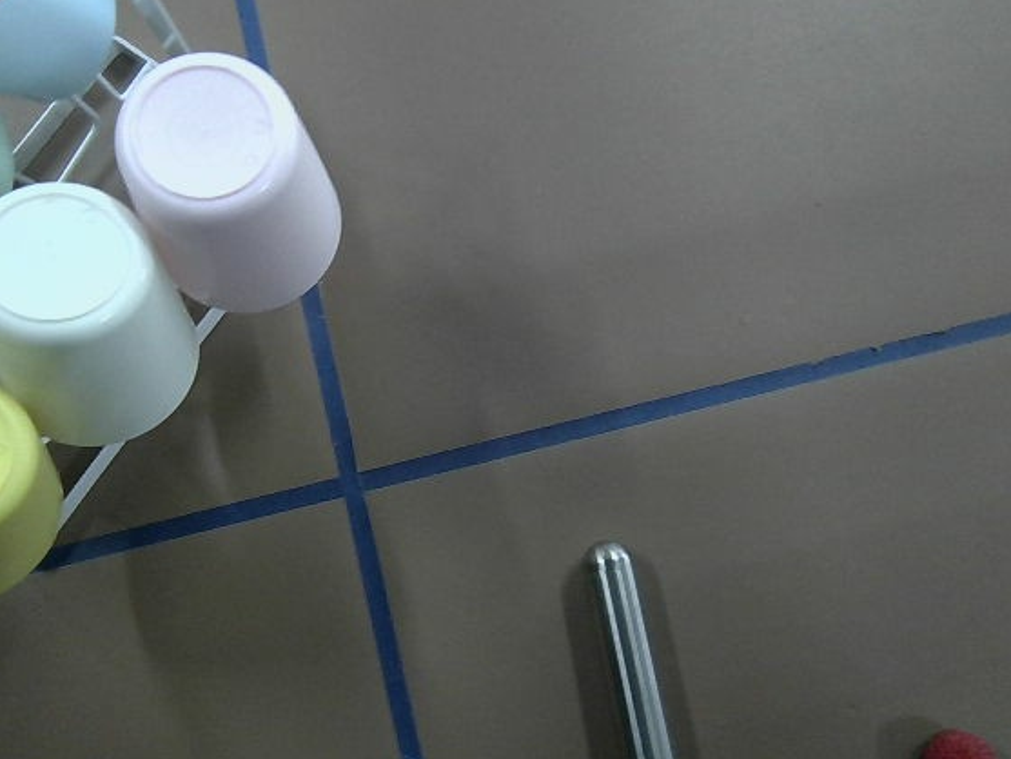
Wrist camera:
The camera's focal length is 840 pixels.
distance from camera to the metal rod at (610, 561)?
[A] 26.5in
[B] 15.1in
B
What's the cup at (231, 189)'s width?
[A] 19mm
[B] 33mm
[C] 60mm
C
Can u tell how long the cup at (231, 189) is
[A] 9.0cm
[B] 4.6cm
A
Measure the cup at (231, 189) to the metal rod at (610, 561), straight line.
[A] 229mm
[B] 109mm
A
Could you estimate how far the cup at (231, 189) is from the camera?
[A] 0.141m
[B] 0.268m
B
